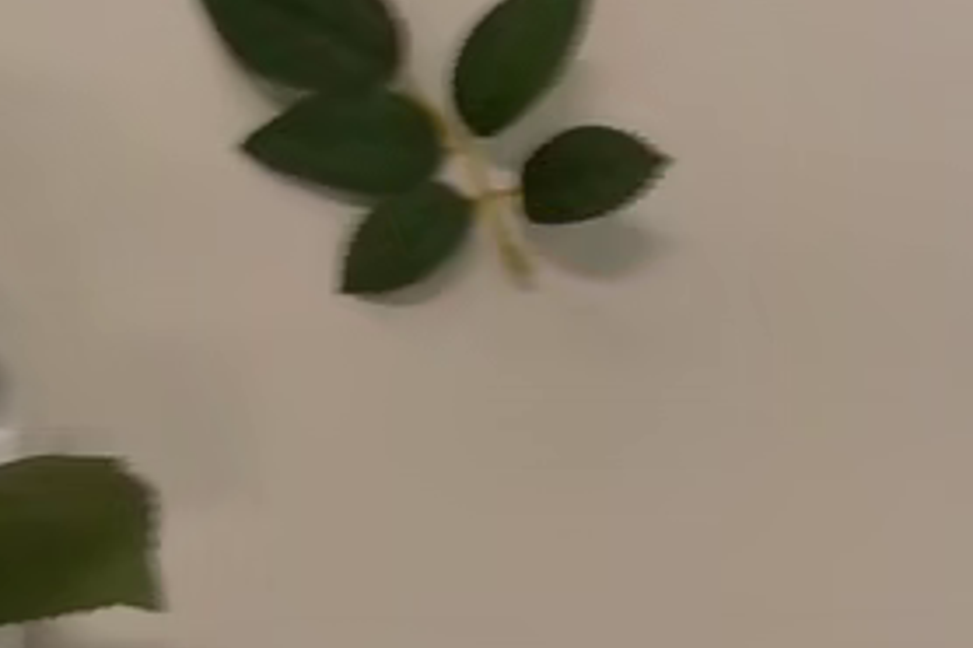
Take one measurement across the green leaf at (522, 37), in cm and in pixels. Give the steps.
True span ≈ 2.8 cm
Opposite edges: (495, 10), (559, 74)
Apparent span = √((559 − 495)² + (74 − 10)²) = 91 px
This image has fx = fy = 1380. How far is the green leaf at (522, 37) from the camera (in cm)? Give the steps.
Distance from the camera = focal length × true span / apparent span = 1380 × 2.8 / 91 = 42.5 cm
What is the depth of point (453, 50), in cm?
43.1
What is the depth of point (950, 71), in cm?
45.6
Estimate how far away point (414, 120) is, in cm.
41.4
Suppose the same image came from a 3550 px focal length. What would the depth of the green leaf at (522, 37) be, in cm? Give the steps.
Distance from the camera = focal length × true span / apparent span = 3550 × 2.8 / 91 = 109.2 cm
